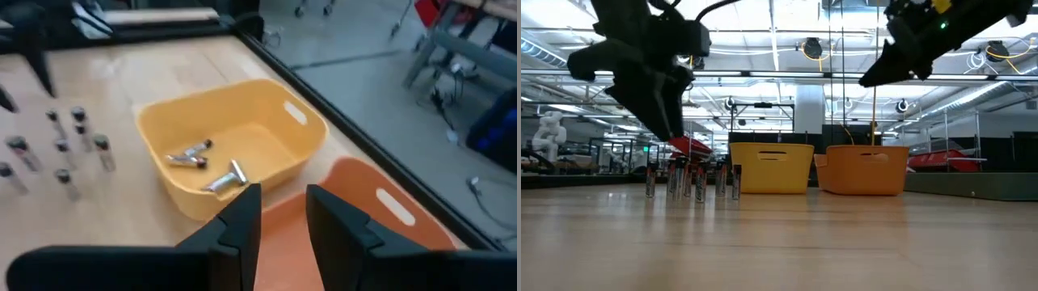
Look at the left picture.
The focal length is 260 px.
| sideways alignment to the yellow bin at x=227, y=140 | 5.9 centimetres left. |
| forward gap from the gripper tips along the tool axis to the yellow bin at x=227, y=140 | 26.5 centimetres. |
